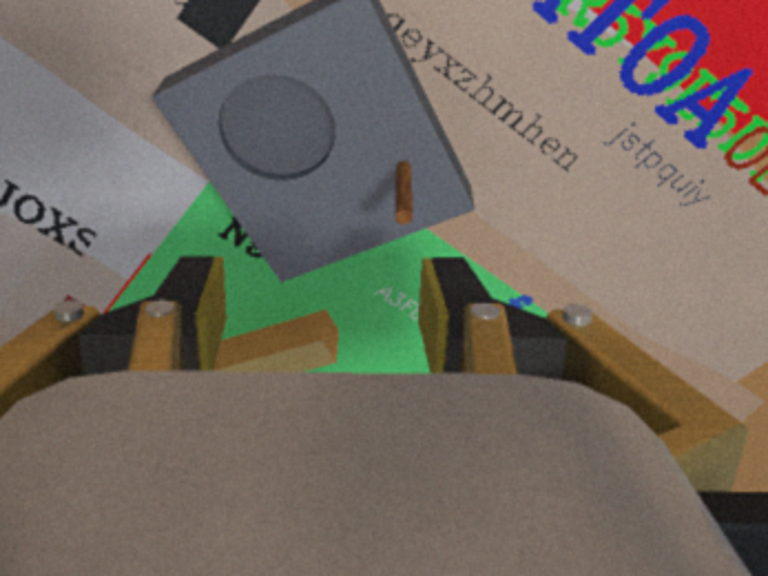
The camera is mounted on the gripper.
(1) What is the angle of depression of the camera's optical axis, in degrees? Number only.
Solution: 51
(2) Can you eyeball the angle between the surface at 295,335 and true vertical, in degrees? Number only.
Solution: 1
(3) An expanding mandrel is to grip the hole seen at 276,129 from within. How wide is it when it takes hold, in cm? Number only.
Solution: 2.9
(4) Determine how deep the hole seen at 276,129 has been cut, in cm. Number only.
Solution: 0.3
